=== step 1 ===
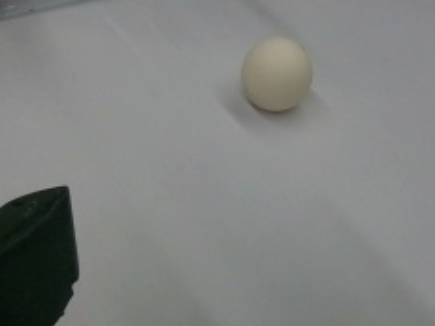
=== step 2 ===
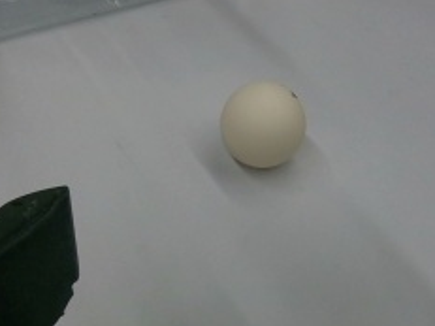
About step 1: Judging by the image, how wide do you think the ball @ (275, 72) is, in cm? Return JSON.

{"estimate_cm": 3.8}

